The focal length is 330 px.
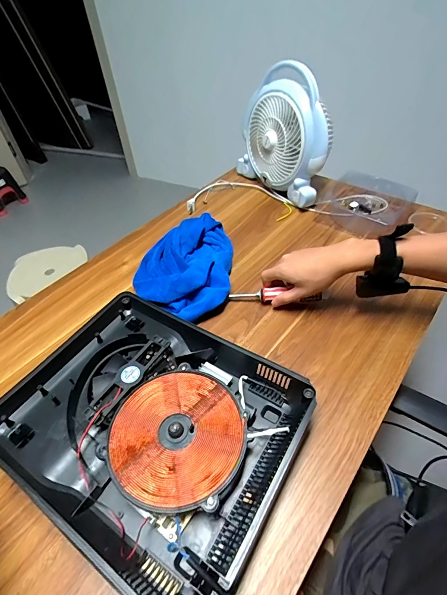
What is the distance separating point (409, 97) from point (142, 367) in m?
0.516

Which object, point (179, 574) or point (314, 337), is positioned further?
point (314, 337)

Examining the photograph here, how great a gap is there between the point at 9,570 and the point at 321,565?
363mm

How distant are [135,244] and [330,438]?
532mm

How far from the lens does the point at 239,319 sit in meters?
0.564

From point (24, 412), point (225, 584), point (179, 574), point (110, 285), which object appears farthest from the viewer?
point (110, 285)

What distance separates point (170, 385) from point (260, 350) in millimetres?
157

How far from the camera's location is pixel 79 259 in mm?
1191

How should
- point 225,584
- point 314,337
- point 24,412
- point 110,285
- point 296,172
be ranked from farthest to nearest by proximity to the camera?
point 296,172 > point 110,285 > point 314,337 > point 24,412 > point 225,584

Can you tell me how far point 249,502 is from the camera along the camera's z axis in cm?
36.5

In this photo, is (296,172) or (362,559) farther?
(296,172)

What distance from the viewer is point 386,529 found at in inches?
17.59

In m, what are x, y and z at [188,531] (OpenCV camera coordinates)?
(-0.036, 0.244, 0.349)

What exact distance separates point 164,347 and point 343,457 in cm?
26.9

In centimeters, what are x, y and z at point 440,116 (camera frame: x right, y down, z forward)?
(30.8, -25.7, 47.3)

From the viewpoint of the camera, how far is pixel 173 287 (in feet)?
1.803

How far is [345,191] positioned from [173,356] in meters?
0.573

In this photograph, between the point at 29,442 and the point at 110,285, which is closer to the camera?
the point at 29,442

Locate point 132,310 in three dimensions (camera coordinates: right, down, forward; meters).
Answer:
(-0.148, 0.021, 0.546)

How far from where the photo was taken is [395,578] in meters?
0.374

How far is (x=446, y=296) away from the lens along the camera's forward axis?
0.510 meters

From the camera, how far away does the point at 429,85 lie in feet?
1.307

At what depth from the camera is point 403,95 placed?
1.497ft
